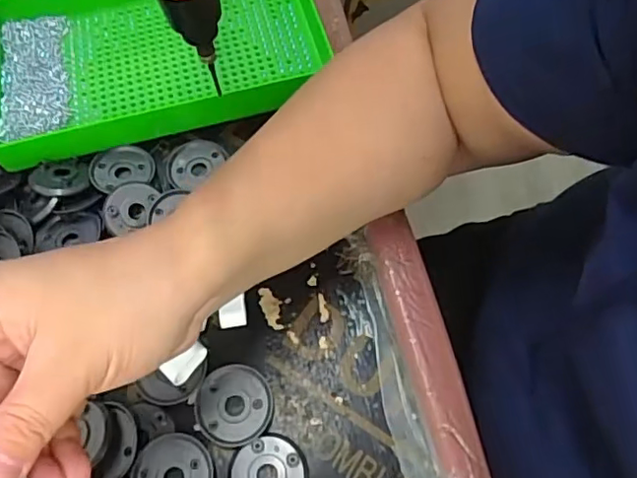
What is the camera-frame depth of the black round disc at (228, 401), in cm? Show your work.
Opposite edges: (235, 363), (234, 448)
Physical size across the view ≈ 4.8 cm
Apparent size = √((235 - 234)² + (448 - 363)²) = 85 px
Focal length ≈ 590 px
Distance from the camera = focal length · physical size / apparent size = 590 · 4.8 / 85 = 33.3 cm
